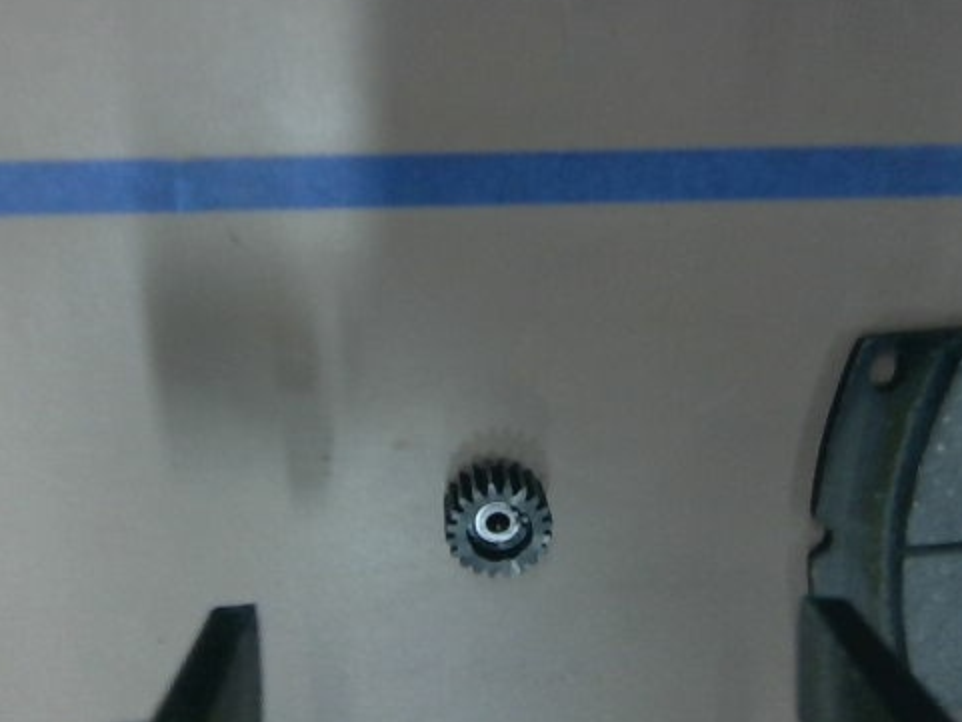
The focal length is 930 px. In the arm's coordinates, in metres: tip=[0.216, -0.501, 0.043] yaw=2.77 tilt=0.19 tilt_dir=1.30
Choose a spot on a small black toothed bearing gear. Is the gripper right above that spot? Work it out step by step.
Small black toothed bearing gear: at (497, 505)
Spot straight below the gripper: (506, 511)
Error right in the picture ≈ -0.002 m
Error up in the picture ≈ 0.002 m
Picture right, in the arm's axes = (cos(yaw), sin(yaw)) = (cos(2.77), sin(2.77)) = (-0.932, 0.363)
Picture up, in the arm's axes = (-sin(yaw), cos(yaw)) = (-0.363, -0.932)
Move = error right × picture right + error up × picture up = -0.002 × (-0.932, 0.363) + 0.002 × (-0.363, -0.932) = (0.001, -0.003) m
Target = tip + move = (0.216, -0.501) + (0.001, -0.003) = (0.217, -0.504) m
Length of the move = √(0.001² + (-0.003)²) = 0.003 m
Lined up (within 0.02 m)? 0.003 < 0.02, so yes
